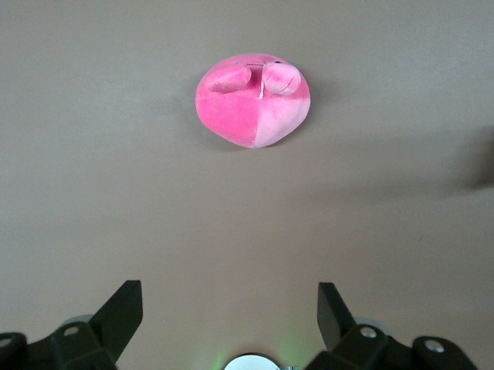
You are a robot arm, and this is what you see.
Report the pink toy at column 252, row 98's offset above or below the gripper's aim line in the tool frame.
The gripper should go 17.2 centimetres up.
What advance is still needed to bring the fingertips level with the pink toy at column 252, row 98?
Approx. 30.1 centimetres.
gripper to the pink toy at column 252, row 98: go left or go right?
Right, that's it.
